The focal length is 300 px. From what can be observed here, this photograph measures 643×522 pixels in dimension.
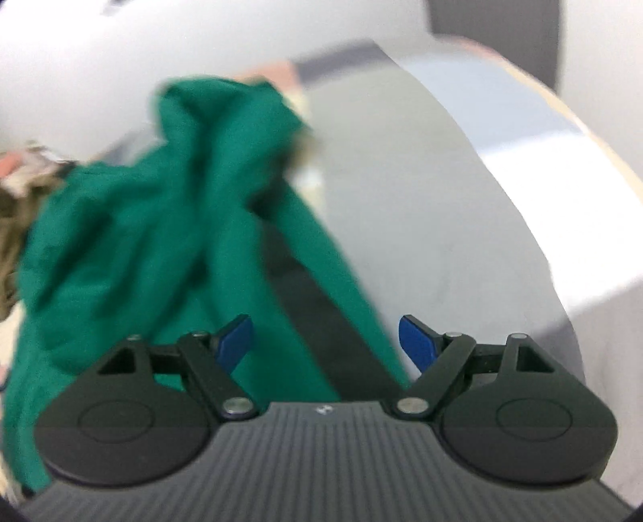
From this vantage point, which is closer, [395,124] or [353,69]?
[395,124]

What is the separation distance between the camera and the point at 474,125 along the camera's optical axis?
298 millimetres

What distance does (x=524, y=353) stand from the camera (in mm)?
75

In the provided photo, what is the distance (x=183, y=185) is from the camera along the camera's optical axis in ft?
0.90

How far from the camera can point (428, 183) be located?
260 millimetres

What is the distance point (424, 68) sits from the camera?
1.343ft

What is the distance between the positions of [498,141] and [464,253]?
162 millimetres

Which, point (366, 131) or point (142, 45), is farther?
point (142, 45)

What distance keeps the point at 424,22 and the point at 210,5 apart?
1146mm

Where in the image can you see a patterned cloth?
[15,188]

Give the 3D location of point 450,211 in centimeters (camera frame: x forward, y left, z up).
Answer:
(23.6, -10.4, 3.2)

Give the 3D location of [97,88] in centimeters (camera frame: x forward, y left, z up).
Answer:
(115.4, 132.6, 92.9)

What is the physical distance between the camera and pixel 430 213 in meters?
0.24

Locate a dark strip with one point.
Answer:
[314, 304]

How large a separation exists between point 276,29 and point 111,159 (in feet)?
3.82

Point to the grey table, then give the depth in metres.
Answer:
[434, 209], 0.241 metres

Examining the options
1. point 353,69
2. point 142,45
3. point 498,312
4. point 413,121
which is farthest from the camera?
point 142,45

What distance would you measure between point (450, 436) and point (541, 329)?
17.0cm

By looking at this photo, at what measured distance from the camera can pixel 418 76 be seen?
39.3cm

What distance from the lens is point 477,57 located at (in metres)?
0.42
